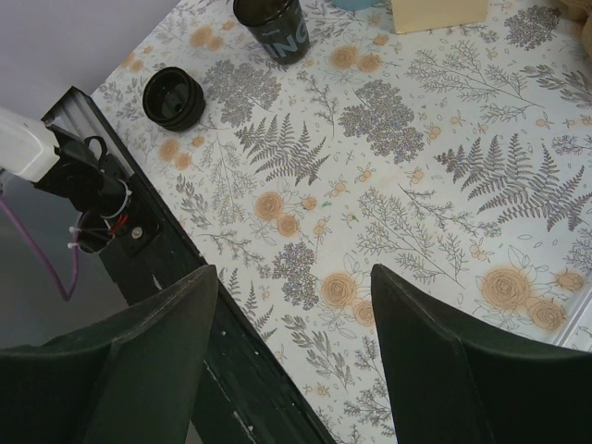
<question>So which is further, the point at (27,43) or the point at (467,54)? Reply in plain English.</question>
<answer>The more distant is the point at (27,43).</answer>
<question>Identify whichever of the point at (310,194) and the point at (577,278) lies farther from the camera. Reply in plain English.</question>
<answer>Farther: the point at (310,194)</answer>
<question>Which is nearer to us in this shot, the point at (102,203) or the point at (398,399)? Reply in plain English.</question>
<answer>Looks like the point at (398,399).</answer>
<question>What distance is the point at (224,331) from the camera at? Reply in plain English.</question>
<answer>Close to 45.9cm.</answer>
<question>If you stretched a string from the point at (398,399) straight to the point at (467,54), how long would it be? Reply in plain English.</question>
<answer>approx 46.8cm</answer>
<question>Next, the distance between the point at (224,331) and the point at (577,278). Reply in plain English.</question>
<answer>approx 38.7cm</answer>
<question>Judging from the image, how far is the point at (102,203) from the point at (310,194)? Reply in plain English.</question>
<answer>Close to 30.4cm.</answer>
